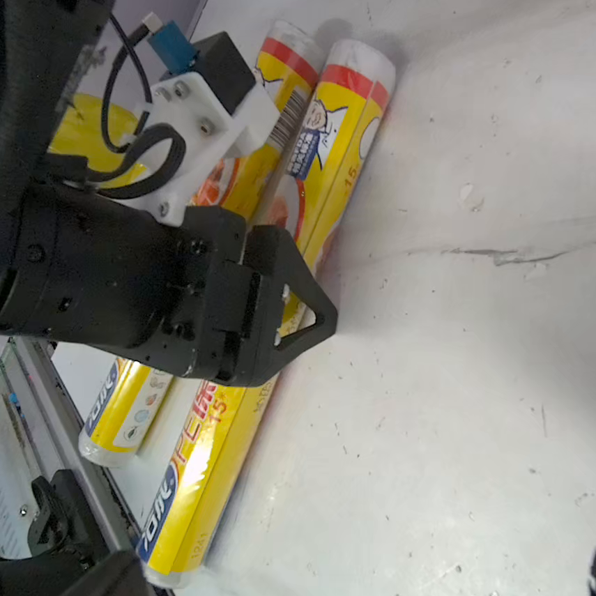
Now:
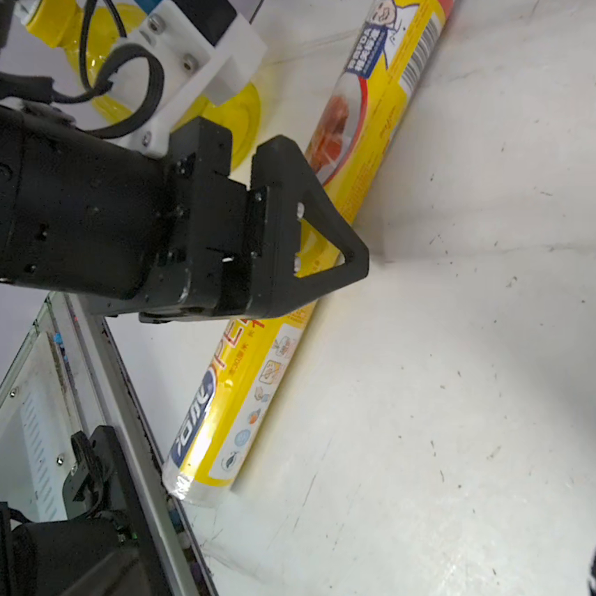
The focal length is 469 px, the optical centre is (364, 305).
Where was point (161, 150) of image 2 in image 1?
moved
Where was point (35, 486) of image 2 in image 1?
[1, 542]
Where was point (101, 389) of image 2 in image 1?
[59, 439]
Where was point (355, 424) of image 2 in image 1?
[276, 423]
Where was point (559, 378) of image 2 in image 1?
[421, 354]
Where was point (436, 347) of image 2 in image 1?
[333, 346]
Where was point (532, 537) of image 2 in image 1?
[412, 483]
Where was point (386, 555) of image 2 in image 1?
[308, 526]
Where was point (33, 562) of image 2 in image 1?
out of view
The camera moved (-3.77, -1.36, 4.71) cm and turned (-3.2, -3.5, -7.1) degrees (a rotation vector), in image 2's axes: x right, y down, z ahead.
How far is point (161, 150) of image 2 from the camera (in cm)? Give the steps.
In image 1: it moved, so can't triangulate
Depth by eye ≈ 18.9 cm
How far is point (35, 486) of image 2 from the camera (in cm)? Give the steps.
In image 1: (1, 542)
Lens distortion: small, but non-square pixels can throw off triangulation
Depth by eye ≈ 42.8 cm
